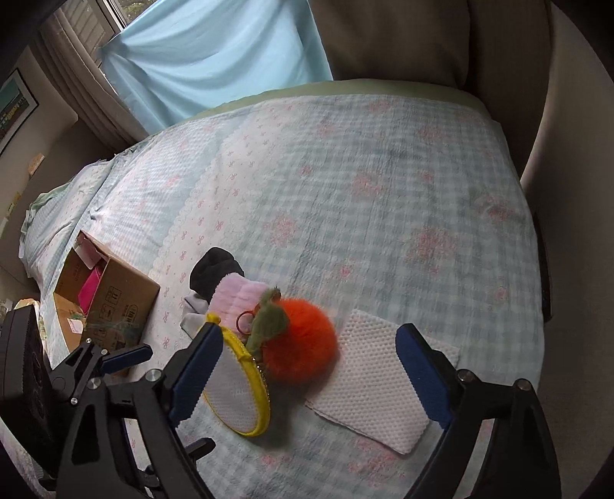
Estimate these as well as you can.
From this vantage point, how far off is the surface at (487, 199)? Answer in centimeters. 21.0 centimeters, roughly.
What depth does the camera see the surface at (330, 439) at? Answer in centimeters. It's roughly 15.9 centimeters from the lens.
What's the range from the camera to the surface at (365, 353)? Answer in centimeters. The surface at (365, 353) sits about 18.6 centimeters away.
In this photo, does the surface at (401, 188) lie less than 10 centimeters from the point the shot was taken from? No
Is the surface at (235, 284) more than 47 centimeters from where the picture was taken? No
